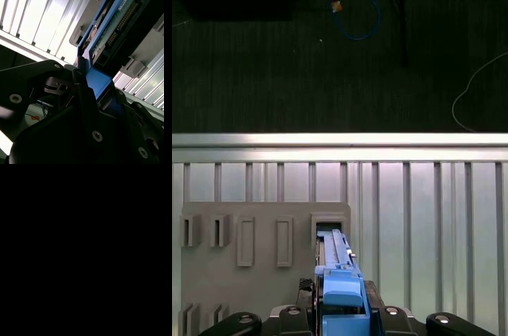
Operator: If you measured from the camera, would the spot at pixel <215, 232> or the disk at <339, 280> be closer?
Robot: The disk at <339, 280>
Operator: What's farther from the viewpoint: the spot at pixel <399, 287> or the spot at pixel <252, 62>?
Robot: The spot at pixel <252, 62>
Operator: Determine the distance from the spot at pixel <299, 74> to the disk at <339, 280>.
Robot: 1.120m
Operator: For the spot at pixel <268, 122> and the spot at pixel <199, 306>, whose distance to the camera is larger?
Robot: The spot at pixel <268, 122>
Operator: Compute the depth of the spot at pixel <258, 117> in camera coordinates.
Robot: 1.122m
